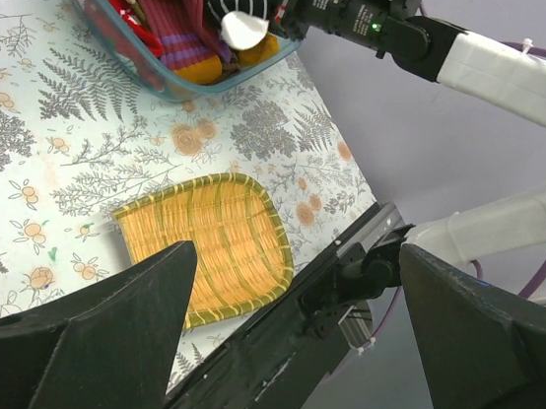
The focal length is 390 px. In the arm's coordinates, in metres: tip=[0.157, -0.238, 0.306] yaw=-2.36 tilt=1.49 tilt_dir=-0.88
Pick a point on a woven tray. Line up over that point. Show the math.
Woven tray: at (223, 211)
Where the gripper would land: (50, 354)
Gap right in the image ≈ 0.134 m
Gap up in the image ≈ 0.191 m
Image right, in the arm's axes = (cos(yaw), sin(yaw)) = (cos(-2.36), sin(-2.36)) = (-0.710, -0.704)
Image up, in the arm's axes = (-sin(yaw), cos(yaw)) = (0.704, -0.710)
Move = gap right · image right + gap up · image up = 0.134 · (-0.710, -0.704) + 0.191 · (0.704, -0.710) = (0.039, -0.230) m
Goal = tip + move = (0.157, -0.238) + (0.039, -0.230) = (0.196, -0.468) m
Length of the move = √(0.039² + (-0.230)²) = 0.233 m
Already lined up (within 0.02 m)? 0.233 ≥ 0.02, so no
